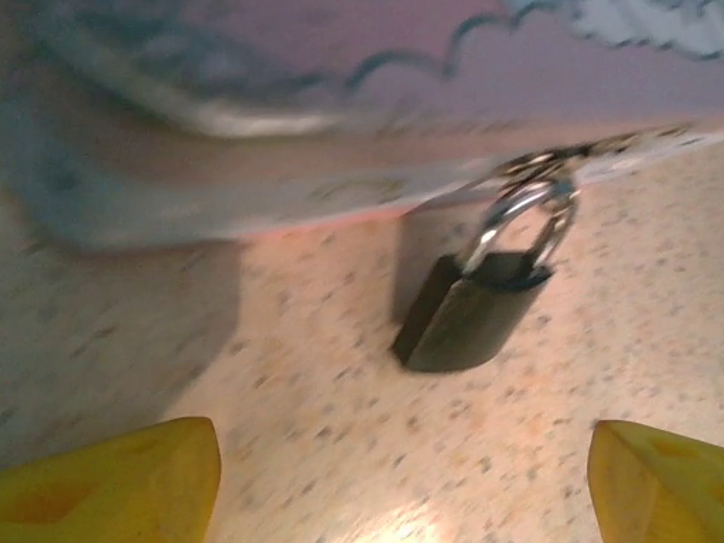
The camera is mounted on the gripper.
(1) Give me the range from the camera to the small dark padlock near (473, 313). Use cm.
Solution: Approx. 11.6cm
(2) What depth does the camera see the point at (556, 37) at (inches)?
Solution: Approx. 2.4in
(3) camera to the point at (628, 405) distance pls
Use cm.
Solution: Approx. 17.4cm
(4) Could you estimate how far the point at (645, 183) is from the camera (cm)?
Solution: Approx. 19.9cm
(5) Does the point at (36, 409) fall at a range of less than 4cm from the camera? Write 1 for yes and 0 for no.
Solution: 0
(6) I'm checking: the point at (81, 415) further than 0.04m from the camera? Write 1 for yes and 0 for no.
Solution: 1
